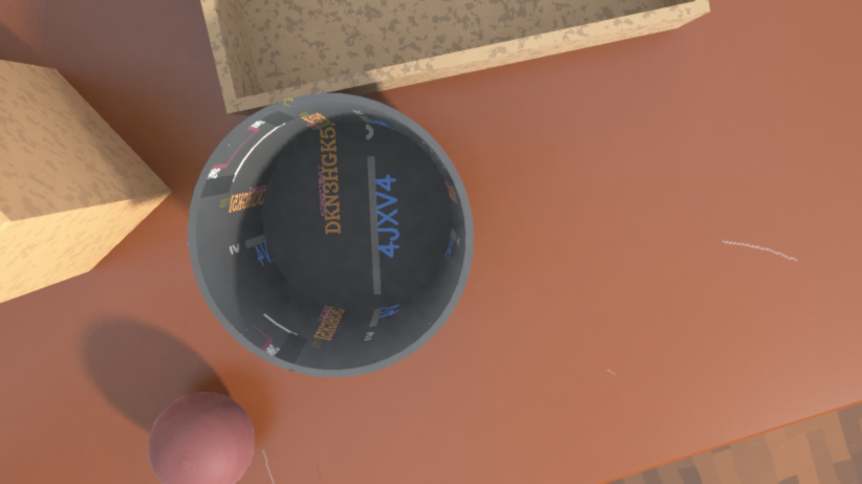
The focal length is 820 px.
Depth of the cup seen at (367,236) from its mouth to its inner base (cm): 6.6
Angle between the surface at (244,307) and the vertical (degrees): 4
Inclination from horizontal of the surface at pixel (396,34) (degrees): 0
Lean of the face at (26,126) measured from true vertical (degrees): 0
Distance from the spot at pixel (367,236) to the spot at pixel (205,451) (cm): 10.0
